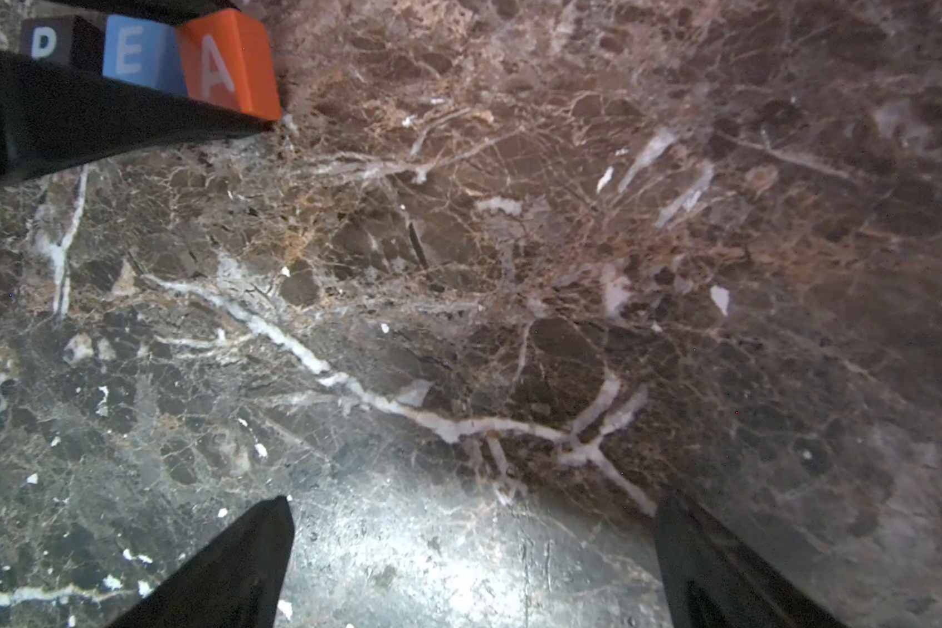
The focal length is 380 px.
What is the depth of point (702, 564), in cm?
7.6
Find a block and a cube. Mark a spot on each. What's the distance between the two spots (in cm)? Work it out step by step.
Block: at (224, 50), depth ≈ 13.0 cm
Cube: at (65, 40), depth ≈ 15.6 cm
Difference across the image ≈ 8.6 cm
Depth difference = 15.6 − 13.0 = 2.6 cm
Total distance = √(difference across the image² + depth difference²) = √(8.6² + 2.6²) = 9.0 cm
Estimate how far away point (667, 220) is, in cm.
12.0
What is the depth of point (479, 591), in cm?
12.7
